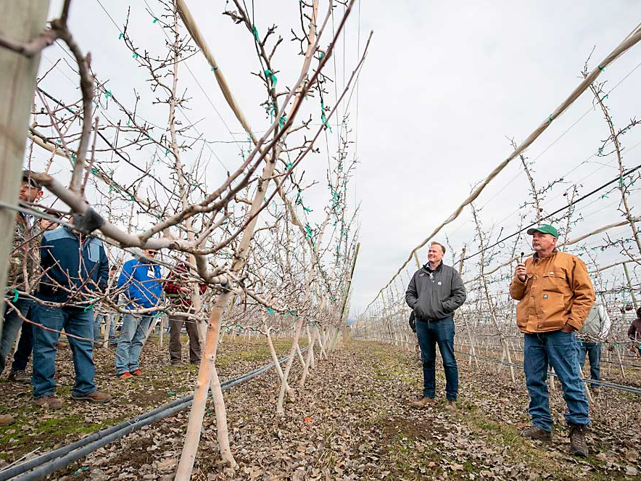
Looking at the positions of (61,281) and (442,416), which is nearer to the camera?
(61,281)

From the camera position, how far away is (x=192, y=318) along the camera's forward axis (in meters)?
2.52

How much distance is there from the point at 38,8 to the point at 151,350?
32.0 ft

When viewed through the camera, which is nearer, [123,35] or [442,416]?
[123,35]

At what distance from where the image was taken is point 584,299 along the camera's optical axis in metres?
3.35

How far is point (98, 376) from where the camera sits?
548 centimetres

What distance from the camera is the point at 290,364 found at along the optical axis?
15.2ft

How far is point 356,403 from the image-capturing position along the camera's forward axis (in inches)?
207

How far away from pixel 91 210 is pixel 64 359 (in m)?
7.04

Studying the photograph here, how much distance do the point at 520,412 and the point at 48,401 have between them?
558 centimetres

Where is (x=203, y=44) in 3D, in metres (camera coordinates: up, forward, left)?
(1.24, 2.32, 0.74)

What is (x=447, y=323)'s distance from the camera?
4.73 m

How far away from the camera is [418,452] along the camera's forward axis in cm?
341

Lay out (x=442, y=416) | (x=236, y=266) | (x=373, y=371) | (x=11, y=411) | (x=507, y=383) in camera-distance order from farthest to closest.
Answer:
(x=373, y=371) > (x=507, y=383) > (x=442, y=416) > (x=11, y=411) > (x=236, y=266)

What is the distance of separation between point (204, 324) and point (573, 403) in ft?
11.2

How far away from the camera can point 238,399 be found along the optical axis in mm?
4940

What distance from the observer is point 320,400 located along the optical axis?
5330 millimetres

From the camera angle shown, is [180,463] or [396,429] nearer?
[180,463]

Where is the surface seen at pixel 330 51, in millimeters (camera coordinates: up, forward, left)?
(537, 1033, -29)

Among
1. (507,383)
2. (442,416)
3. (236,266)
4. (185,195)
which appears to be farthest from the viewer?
(507,383)

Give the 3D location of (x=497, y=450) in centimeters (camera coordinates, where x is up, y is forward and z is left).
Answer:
(-199, 340, -168)

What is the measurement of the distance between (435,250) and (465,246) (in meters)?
4.45

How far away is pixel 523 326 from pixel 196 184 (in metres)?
3.46
